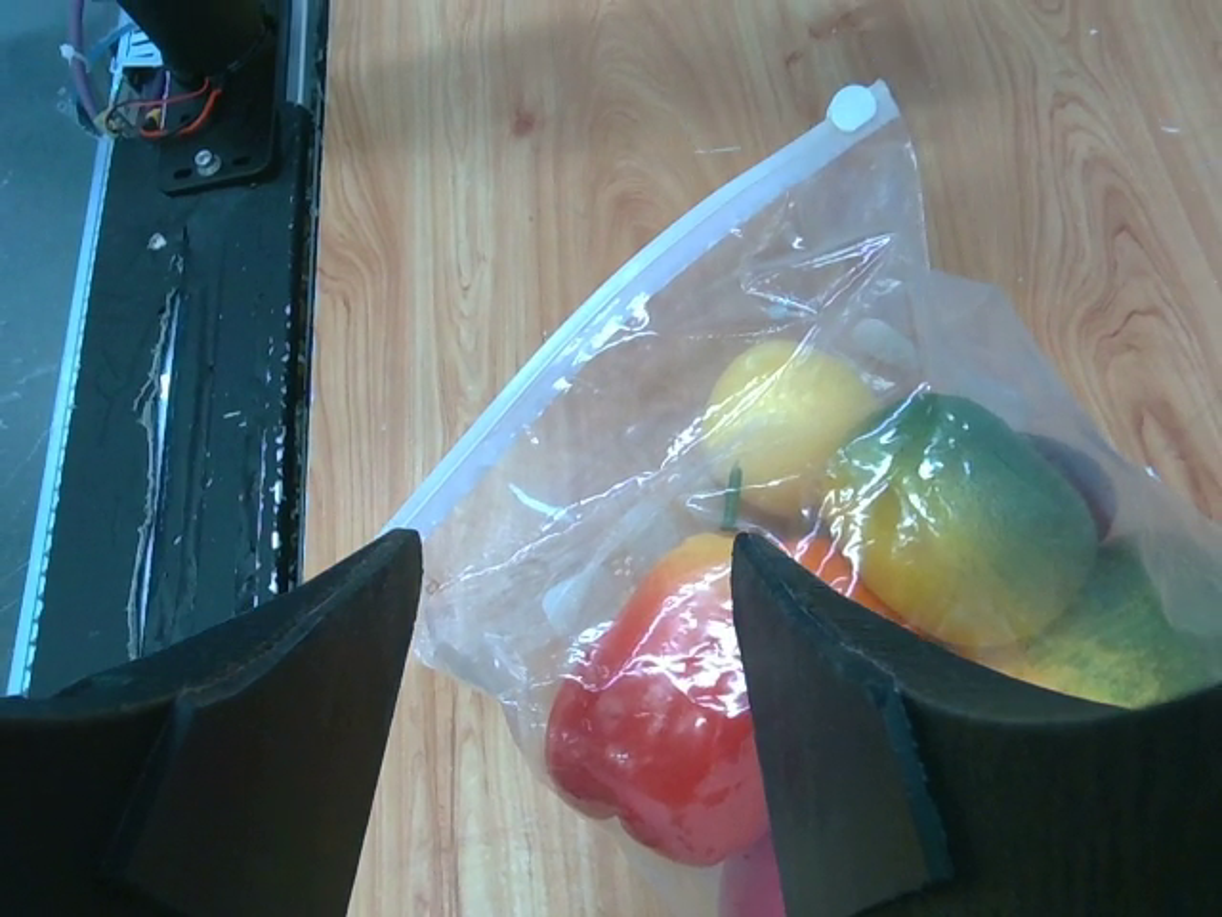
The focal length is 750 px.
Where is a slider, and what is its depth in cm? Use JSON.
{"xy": [850, 109], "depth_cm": 25.3}
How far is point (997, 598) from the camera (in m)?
0.191
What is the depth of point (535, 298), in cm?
35.6
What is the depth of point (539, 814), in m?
0.282
